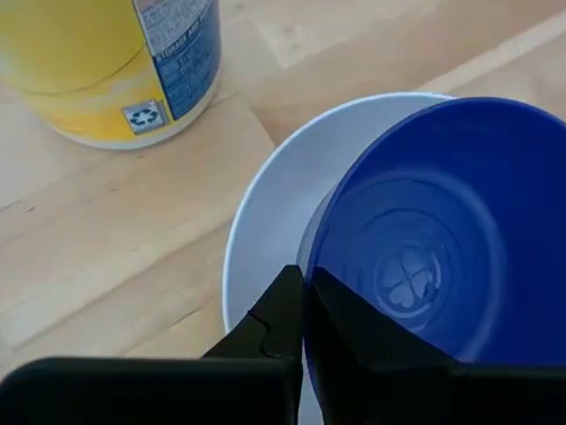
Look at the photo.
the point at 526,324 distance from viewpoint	143 mm
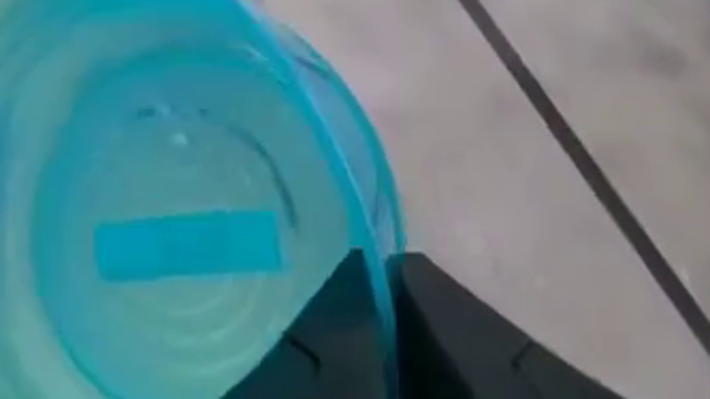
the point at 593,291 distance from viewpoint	1672 mm
